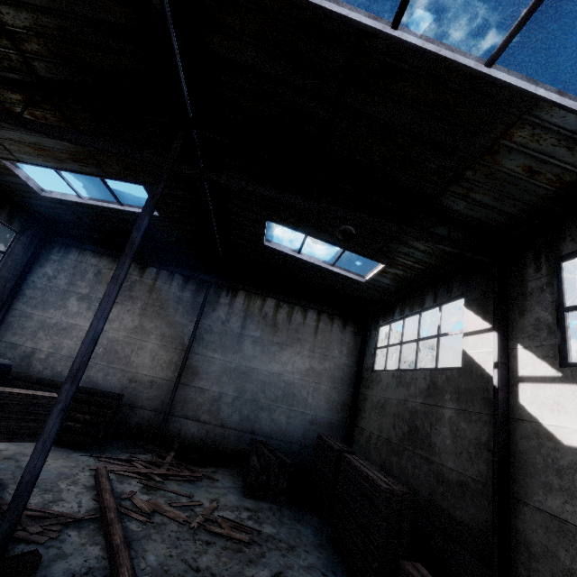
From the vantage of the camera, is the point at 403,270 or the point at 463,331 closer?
the point at 463,331

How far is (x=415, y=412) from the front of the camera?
8.72 metres

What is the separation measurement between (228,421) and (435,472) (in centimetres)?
814

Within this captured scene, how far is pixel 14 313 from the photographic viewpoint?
1243 centimetres

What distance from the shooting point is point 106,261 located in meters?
13.6

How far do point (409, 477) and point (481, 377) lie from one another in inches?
150

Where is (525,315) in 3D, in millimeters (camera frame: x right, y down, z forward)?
(4848, 563, 5910)

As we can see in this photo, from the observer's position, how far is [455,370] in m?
7.48

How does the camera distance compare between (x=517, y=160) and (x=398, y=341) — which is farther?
(x=398, y=341)

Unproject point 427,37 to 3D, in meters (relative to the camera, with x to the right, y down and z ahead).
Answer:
(1.99, -3.59, 4.12)

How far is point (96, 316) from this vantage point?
511 centimetres

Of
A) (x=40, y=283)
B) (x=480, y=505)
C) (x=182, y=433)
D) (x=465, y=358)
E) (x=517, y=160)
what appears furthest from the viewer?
(x=40, y=283)

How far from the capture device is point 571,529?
4250mm

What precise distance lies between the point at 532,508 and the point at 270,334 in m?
10.2

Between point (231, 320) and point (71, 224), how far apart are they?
8517mm

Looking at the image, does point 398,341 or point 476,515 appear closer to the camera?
point 476,515

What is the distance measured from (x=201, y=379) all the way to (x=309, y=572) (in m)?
8.21

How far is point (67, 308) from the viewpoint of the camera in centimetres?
1277

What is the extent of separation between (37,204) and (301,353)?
1278cm

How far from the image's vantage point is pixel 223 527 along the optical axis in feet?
22.0

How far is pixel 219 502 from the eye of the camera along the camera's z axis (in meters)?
8.08

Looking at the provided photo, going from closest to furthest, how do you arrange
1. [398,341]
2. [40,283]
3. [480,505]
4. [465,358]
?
[480,505]
[465,358]
[40,283]
[398,341]

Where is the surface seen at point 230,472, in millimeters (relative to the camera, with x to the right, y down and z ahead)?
(-2145, 6800, 10641)
